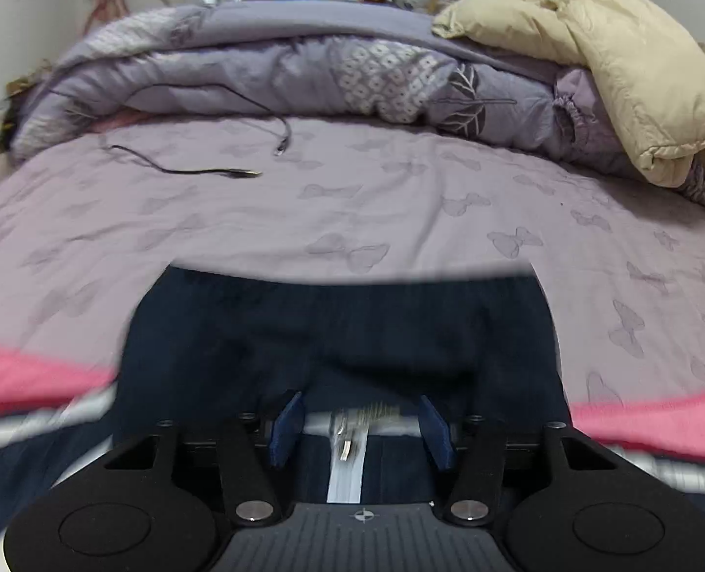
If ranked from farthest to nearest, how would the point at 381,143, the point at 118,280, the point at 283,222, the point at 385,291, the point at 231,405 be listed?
the point at 381,143 > the point at 283,222 > the point at 118,280 > the point at 385,291 > the point at 231,405

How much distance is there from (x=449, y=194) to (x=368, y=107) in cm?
23.6

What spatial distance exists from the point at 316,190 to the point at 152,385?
0.25 meters

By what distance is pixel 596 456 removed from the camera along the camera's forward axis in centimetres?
6.3

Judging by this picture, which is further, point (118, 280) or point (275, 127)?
point (275, 127)

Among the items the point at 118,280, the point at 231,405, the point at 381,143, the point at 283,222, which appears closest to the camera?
the point at 231,405

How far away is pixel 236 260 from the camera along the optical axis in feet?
0.76

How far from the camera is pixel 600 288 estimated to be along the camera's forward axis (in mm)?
239

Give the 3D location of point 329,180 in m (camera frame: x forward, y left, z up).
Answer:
(0.336, 0.022, 0.100)

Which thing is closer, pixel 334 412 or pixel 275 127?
pixel 334 412

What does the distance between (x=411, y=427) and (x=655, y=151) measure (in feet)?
1.45

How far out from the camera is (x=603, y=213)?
0.35 m

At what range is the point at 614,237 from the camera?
30.7cm

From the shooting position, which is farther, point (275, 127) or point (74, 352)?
point (275, 127)

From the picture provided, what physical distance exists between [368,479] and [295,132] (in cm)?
43.2

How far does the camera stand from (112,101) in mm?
513

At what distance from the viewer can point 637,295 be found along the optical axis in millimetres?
237

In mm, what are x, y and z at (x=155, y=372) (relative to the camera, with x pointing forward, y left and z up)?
(100, 62, -26)

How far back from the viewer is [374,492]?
0.374 ft

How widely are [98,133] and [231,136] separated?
1.135 feet

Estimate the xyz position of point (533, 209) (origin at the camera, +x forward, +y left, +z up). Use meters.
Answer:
(0.327, -0.178, 0.079)

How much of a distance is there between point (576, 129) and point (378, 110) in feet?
0.92

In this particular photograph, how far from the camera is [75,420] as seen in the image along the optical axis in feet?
0.35
